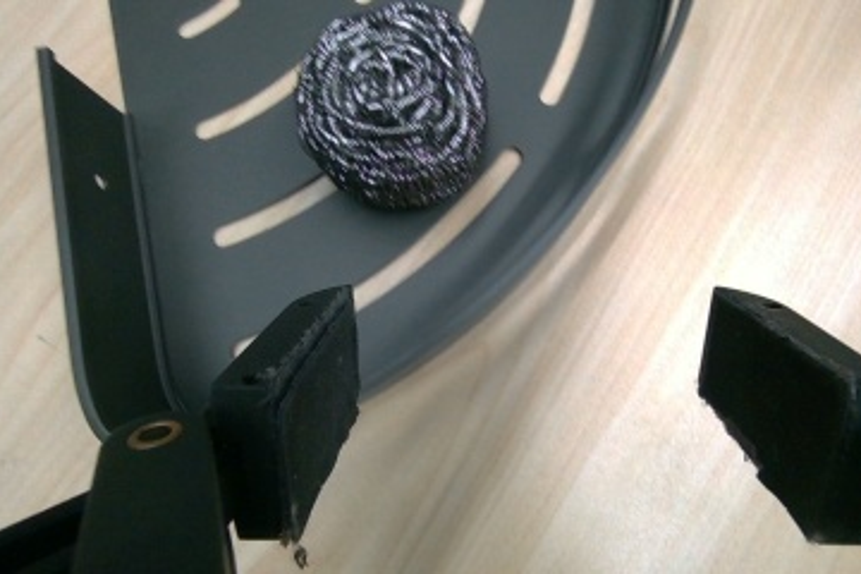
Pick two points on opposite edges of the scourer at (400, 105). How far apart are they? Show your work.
Real size ≈ 5.4 cm
Edge pixels: (297, 105), (486, 105)
Size in pixels = 486 - 297 = 189 px
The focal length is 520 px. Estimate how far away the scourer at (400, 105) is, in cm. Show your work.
Depth = focal length × real size / size in pixels = 520 × 5.4 / 189 = 14.9 cm
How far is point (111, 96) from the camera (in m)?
0.185
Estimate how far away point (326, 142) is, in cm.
14.6
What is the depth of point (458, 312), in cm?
17.3
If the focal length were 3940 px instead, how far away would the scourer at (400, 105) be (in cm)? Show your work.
Depth = focal length × real size / size in pixels = 3940 × 5.4 / 189 = 112.6 cm
